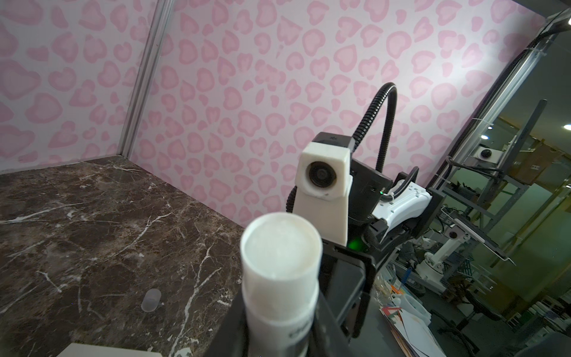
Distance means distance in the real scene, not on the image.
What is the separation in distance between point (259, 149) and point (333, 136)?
0.59 m

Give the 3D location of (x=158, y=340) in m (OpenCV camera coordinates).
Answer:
(-0.040, 0.051, 0.067)

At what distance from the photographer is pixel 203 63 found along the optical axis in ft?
2.23

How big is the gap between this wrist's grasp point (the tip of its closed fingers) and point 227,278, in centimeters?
45.8

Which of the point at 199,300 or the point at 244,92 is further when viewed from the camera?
the point at 244,92

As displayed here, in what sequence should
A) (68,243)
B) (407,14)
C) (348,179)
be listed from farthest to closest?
(407,14) → (68,243) → (348,179)

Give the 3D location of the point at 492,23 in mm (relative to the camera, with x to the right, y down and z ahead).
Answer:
(620, -416, 576)

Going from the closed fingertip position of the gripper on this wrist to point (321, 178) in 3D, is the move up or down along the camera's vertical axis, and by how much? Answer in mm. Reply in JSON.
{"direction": "up", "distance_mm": 50}

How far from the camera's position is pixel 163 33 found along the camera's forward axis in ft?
2.17

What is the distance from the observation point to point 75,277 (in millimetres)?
341

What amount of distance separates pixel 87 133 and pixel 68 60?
0.649 ft

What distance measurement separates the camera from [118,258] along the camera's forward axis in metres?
0.40

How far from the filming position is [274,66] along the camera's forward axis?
66.1cm

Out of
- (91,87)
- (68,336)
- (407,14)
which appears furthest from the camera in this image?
(407,14)

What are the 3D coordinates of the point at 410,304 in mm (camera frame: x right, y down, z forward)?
(515, 457, 772)

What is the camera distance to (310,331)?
0.225ft

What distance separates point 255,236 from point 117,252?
495mm

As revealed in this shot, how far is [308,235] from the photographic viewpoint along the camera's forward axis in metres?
0.06

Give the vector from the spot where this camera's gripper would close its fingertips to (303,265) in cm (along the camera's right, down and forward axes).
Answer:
(0.8, -2.8, -3.9)

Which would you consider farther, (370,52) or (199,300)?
(370,52)

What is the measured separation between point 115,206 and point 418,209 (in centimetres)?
69.0

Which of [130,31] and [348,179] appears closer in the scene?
[348,179]

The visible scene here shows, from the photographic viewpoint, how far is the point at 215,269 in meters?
0.50

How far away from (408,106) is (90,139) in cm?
100.7

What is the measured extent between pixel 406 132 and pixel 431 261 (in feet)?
2.85

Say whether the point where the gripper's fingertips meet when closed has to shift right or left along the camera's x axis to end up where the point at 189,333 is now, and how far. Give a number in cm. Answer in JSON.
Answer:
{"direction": "left", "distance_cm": 15.5}

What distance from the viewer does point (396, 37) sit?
61.0 cm
